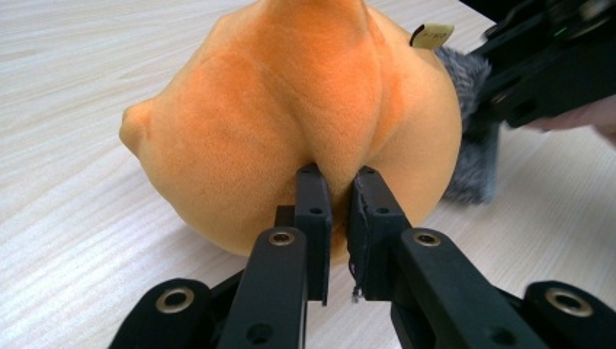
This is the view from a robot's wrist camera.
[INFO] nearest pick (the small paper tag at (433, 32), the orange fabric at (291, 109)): orange fabric
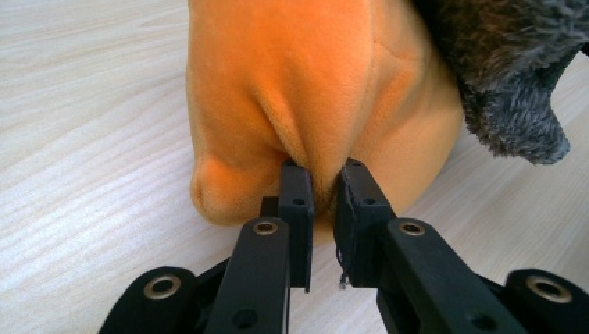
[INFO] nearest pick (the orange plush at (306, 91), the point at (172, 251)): orange plush at (306, 91)
